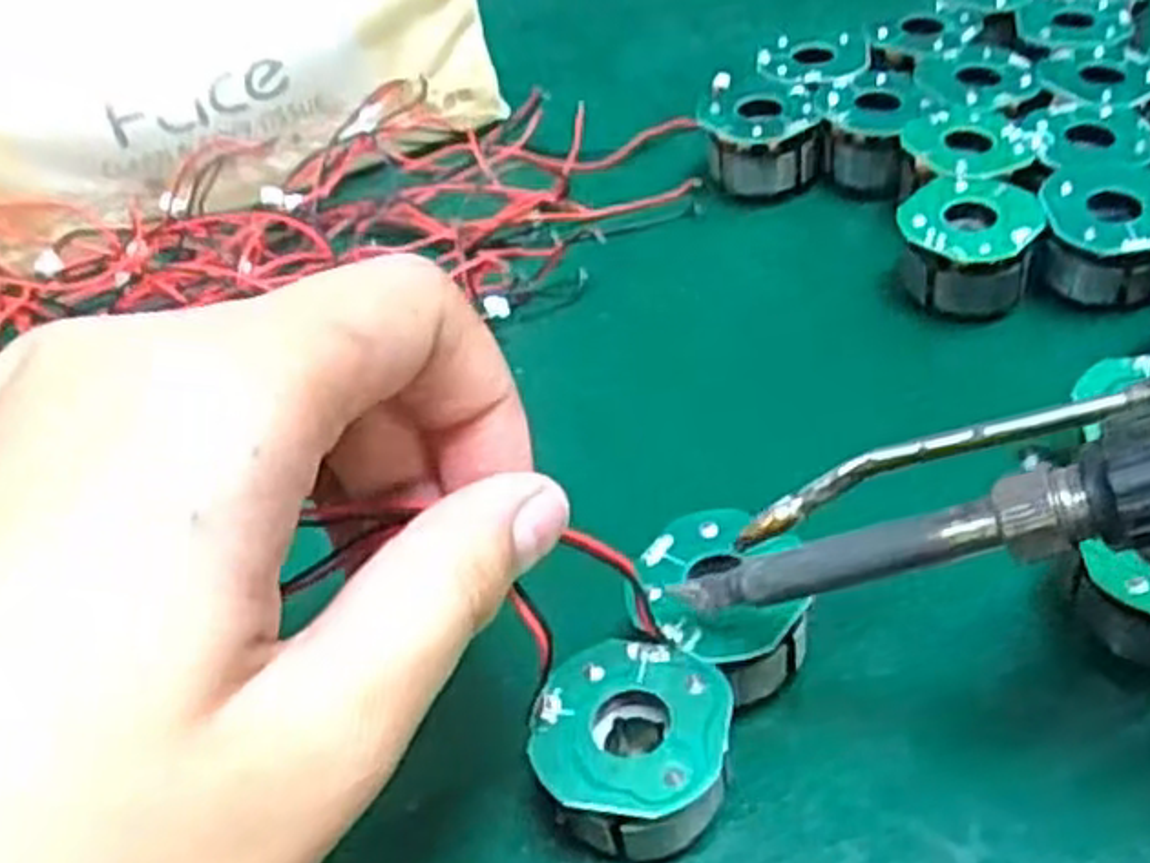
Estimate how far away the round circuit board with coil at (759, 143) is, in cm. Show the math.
Edge pixels: (752, 74), (752, 200)
Real size ≈ 3.4 cm
Apparent size = 200 - 74 = 126 px
Focal length ≈ 1180 px
Distance = focal length * real size / apparent size = 1180 * 3.4 / 126 = 31.8 cm
